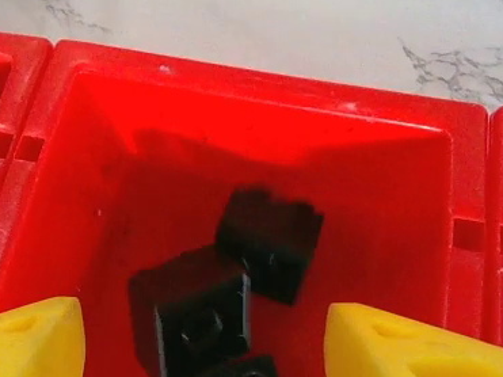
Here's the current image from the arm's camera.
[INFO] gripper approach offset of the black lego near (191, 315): 0.047 m
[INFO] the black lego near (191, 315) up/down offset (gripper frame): down 0.043 m
